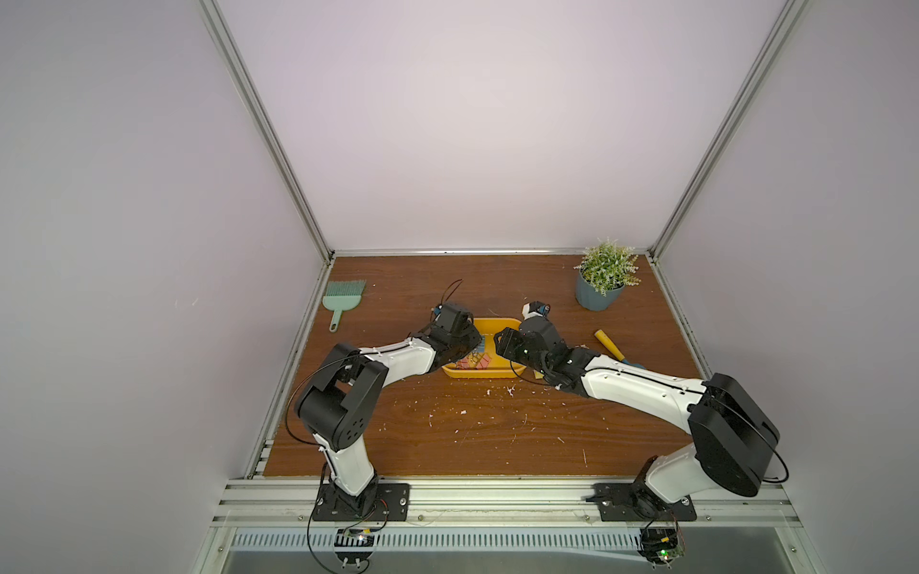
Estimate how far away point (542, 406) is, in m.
0.883
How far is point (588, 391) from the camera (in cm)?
59.7
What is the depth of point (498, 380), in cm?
93.2
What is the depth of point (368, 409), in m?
0.504
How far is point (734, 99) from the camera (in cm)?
86.7
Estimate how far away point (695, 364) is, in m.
0.975
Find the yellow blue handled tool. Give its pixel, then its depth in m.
(600, 335), 0.999 m
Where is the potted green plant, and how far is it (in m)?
(605, 269), 0.957 m
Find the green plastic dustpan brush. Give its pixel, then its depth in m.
(341, 295), 1.122 m
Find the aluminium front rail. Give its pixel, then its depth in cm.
(499, 499), 76.2 cm
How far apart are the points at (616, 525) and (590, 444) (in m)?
0.161
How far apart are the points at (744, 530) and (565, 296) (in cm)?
67.3
